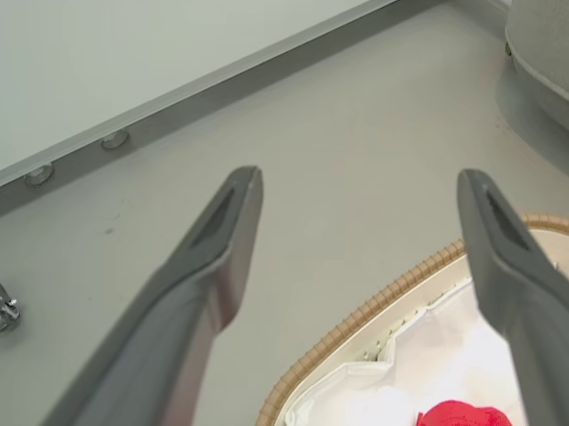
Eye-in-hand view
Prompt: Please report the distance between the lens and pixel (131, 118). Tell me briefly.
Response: The z-distance from the camera to pixel (131, 118) is 0.660 m.

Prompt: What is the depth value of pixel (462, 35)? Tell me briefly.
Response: From the lens, pixel (462, 35) is about 0.739 m away.

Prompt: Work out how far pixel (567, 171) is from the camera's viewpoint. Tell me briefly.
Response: The estimated depth of pixel (567, 171) from the camera is 0.560 m.

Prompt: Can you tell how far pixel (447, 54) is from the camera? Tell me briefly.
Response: The range from the camera to pixel (447, 54) is 0.723 m.

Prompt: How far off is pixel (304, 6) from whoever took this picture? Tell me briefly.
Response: The range from the camera to pixel (304, 6) is 0.653 m.

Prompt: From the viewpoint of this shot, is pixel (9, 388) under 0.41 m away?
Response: No

